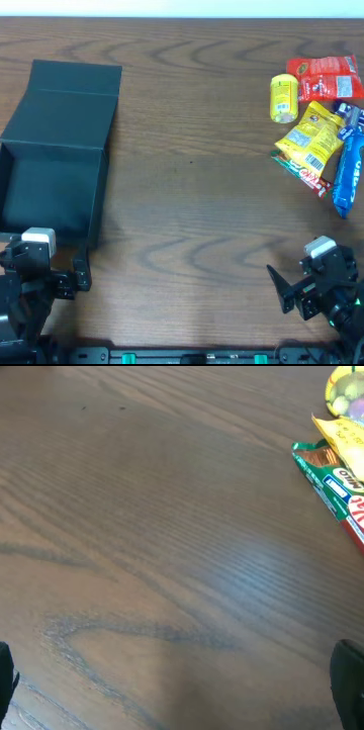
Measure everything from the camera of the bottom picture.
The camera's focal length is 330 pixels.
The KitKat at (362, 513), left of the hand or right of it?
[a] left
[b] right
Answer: b
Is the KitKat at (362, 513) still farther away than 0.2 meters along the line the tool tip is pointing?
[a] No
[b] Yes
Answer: a
